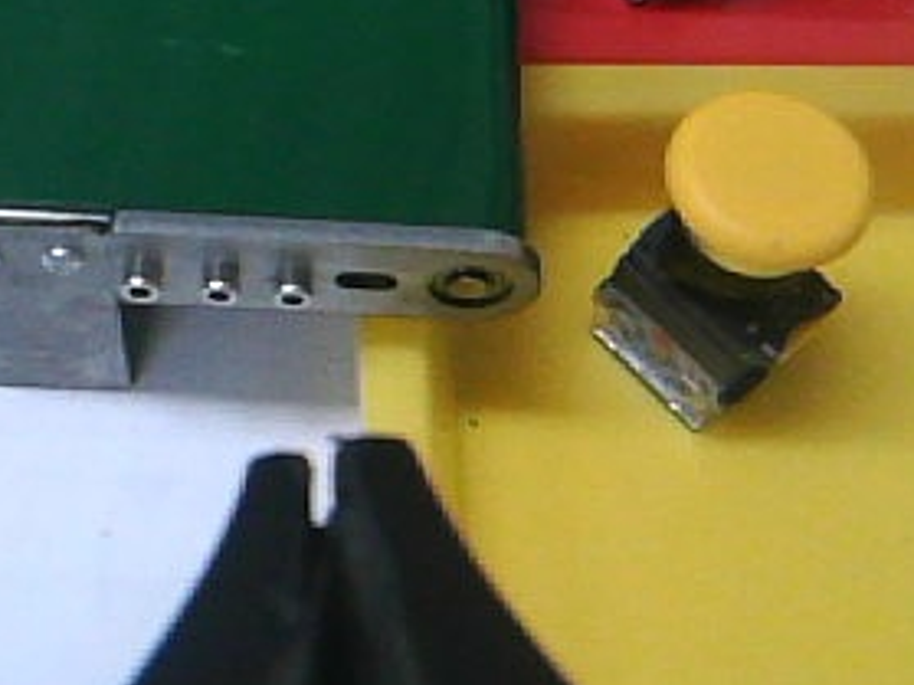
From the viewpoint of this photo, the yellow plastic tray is 32.9 centimetres away.
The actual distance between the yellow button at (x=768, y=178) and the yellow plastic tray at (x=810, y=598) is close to 9.4 centimetres.
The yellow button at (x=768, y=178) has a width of 3.6 centimetres.
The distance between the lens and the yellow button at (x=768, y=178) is 29.4 centimetres.
